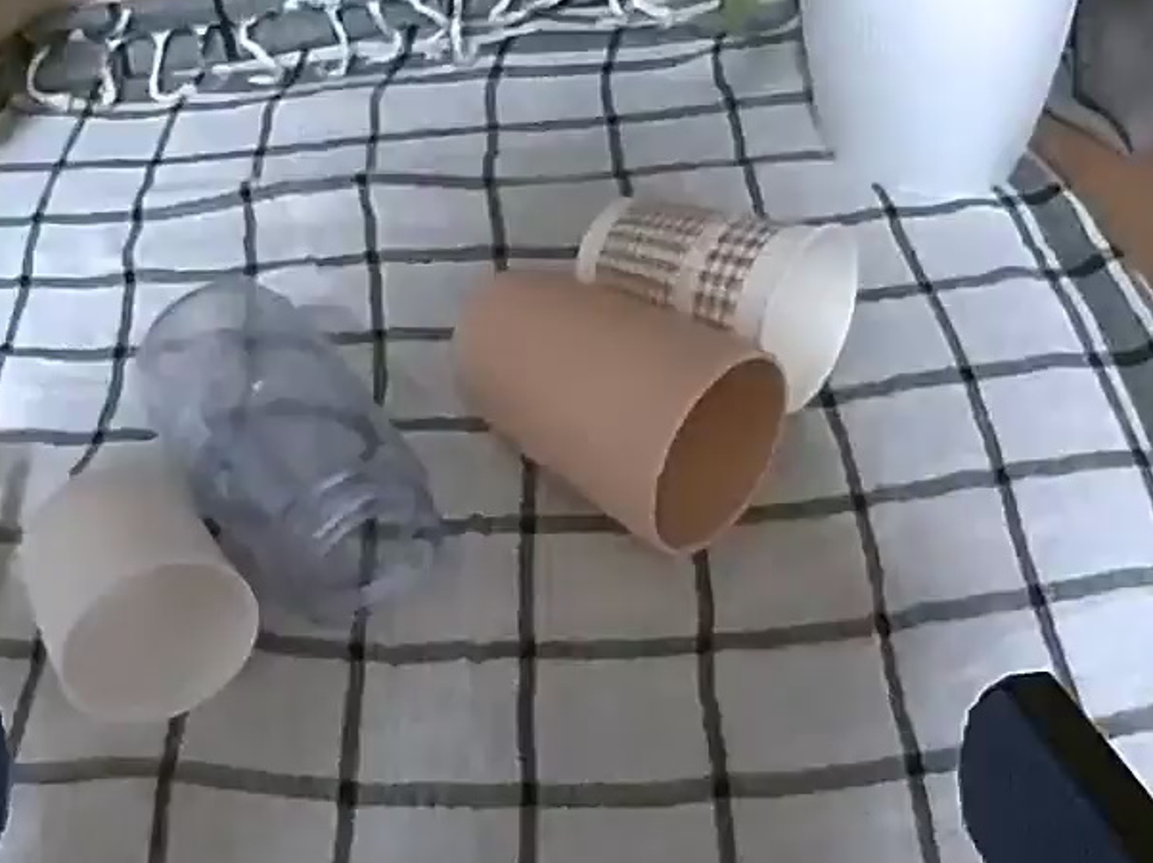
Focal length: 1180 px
### If I tell you to grab whichever is farther right in the image, which do you take, the white cup at (140, 609) or the tan cup at (652, 410)?
the tan cup

### Which direction word would guide someone correctly about where the patterned paper cup at (757, 282) is relative to the white cup at (140, 609), left or right?
right

### Which side, left or right, should the arm veer to avoid clipping the patterned paper cup at (757, 282)?
left

